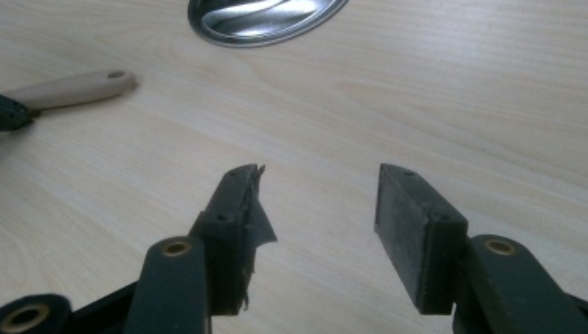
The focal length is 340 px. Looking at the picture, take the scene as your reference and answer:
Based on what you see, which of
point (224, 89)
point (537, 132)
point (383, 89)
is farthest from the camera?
point (224, 89)

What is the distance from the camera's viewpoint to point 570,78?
187 mm

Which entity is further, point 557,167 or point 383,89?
point 383,89

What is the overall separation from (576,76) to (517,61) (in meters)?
0.030

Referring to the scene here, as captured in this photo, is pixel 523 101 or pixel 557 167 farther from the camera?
pixel 523 101

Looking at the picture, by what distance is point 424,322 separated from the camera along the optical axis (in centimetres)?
14.5

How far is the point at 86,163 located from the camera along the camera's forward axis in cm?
23.2

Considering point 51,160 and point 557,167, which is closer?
point 557,167

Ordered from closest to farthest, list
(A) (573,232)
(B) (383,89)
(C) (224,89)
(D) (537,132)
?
(A) (573,232)
(D) (537,132)
(B) (383,89)
(C) (224,89)

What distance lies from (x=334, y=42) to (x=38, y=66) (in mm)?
274

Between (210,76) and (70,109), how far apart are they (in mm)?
120

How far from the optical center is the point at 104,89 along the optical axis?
0.834 ft

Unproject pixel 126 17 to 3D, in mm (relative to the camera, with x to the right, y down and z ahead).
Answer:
(-158, -140, 312)

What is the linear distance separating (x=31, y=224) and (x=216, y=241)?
0.695 feet

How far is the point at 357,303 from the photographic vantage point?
154 millimetres

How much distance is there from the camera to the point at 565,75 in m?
0.189

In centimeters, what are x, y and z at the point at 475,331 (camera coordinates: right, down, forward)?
(3.6, 3.3, 6.7)

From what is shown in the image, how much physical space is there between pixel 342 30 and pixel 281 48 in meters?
0.046

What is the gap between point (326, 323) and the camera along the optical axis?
15.3 cm

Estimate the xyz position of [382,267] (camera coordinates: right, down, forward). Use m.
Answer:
(0.042, 0.048, 0.160)

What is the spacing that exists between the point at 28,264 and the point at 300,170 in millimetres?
176

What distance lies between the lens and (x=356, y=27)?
24.2 centimetres

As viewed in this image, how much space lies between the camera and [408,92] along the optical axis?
20.5 centimetres
